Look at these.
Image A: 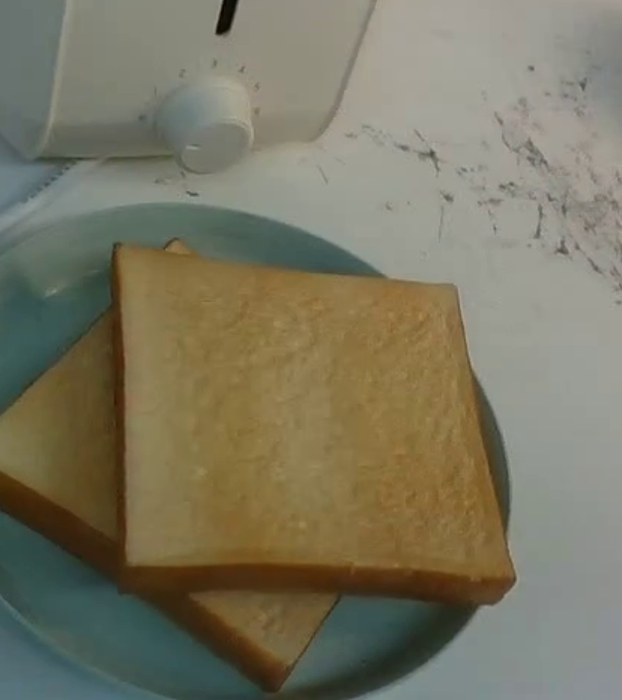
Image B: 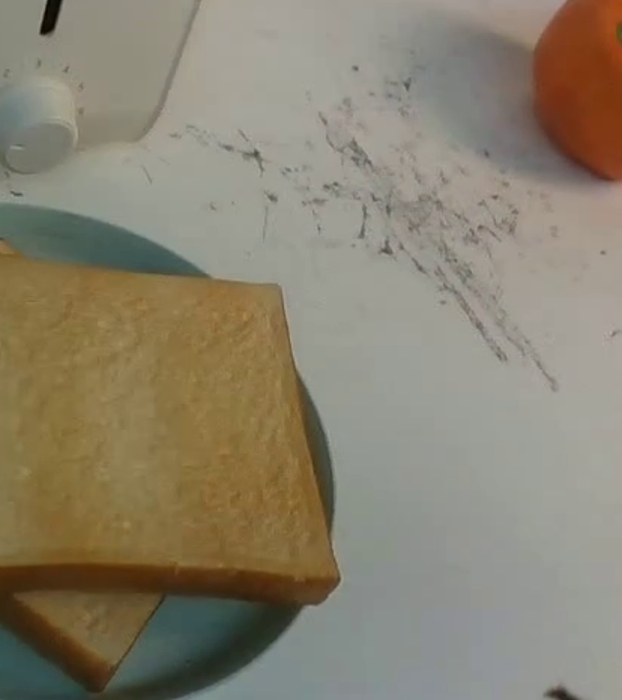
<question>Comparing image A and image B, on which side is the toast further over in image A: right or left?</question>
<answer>right</answer>
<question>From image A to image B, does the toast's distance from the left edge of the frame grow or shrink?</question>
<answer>shrink</answer>
